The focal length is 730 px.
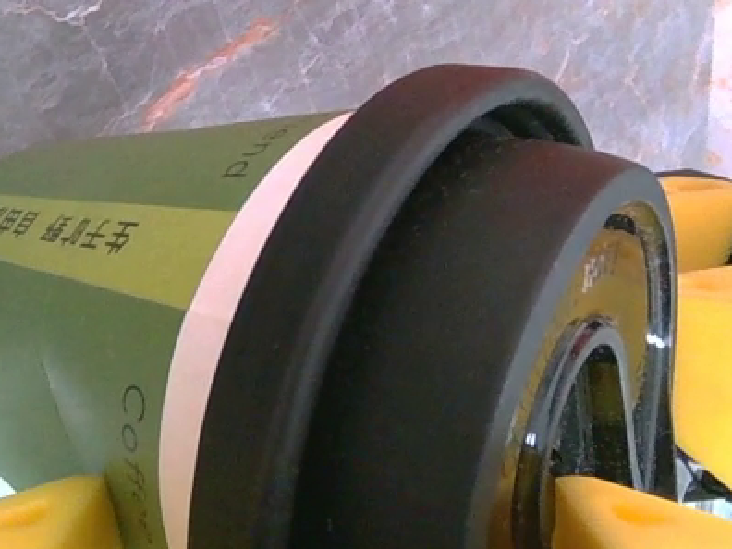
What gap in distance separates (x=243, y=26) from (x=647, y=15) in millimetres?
363

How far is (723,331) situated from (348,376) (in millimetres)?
69

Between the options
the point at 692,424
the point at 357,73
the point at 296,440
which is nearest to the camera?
the point at 296,440

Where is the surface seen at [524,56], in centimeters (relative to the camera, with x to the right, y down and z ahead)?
(7.2, -10.0, 33.5)

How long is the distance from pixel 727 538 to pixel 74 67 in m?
0.147

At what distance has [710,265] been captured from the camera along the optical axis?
17.1 cm

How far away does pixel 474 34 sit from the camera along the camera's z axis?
294 mm

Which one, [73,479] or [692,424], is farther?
[692,424]

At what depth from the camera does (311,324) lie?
67 mm

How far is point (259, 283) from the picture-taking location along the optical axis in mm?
71

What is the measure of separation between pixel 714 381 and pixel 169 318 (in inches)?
3.21

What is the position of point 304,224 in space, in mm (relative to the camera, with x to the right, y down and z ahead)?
(-6, -5, 71)

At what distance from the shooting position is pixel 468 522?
0.064m

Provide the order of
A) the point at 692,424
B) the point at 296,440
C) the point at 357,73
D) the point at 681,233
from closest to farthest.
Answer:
the point at 296,440
the point at 692,424
the point at 681,233
the point at 357,73

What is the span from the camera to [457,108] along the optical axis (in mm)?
78

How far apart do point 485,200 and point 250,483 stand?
3.6 centimetres

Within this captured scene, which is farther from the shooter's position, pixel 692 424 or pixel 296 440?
pixel 692 424

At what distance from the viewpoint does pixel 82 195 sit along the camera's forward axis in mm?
101

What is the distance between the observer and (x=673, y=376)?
11.6 centimetres

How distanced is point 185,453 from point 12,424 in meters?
0.044

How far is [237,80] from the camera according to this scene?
0.639 feet

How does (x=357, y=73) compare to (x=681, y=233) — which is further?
(x=357, y=73)

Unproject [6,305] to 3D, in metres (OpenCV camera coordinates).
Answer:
(-0.052, 0.005, 0.101)
